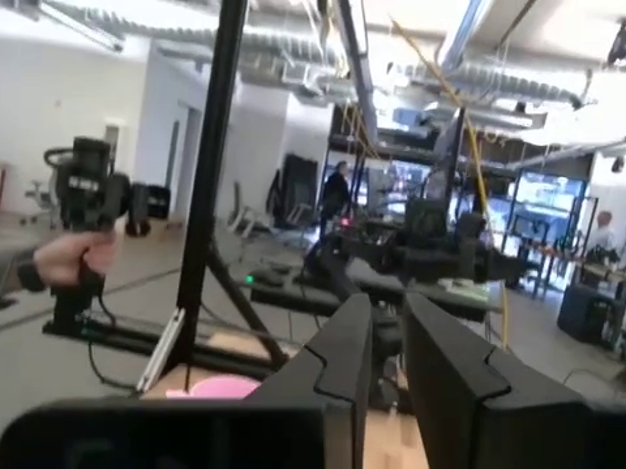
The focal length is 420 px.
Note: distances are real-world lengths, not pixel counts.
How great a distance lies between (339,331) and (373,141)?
535.9cm

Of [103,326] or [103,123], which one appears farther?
[103,123]

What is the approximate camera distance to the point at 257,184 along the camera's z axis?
224.37 inches

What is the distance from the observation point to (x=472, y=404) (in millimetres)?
61

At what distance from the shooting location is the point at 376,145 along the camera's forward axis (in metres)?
5.310

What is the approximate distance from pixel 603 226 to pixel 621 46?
2251 millimetres

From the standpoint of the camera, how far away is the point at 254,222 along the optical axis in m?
5.696

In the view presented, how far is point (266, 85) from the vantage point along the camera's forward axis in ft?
18.381

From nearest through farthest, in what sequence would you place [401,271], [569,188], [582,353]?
[401,271], [582,353], [569,188]

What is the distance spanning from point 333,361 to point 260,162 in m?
5.736

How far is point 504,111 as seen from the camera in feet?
17.566

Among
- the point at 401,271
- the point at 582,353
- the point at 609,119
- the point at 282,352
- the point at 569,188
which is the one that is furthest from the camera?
the point at 569,188

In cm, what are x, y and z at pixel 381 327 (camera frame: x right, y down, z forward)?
(13.0, 17.6, 78.7)

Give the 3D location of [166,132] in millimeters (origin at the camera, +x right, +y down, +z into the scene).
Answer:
(-1900, -1339, 5716)

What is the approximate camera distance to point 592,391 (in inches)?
122.67

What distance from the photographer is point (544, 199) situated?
17.264 ft

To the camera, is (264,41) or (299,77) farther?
(299,77)

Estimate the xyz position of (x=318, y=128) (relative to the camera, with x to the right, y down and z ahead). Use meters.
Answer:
(0.091, -1.398, 5.588)

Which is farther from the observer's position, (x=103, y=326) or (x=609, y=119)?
(x=609, y=119)

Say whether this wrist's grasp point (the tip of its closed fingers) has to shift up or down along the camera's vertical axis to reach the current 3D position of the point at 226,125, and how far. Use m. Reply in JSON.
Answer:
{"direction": "up", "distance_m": 0.219}

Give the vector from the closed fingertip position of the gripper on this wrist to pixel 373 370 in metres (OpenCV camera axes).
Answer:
(0.093, 0.234, 0.668)

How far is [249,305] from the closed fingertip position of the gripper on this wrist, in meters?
0.736

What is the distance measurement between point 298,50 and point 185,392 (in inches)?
184.45

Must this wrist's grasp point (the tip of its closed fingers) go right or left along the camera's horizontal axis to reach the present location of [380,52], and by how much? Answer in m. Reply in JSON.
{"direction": "right", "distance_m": 0.715}

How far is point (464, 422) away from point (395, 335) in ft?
2.417

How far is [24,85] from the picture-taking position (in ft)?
17.657

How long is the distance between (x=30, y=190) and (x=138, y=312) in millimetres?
3257
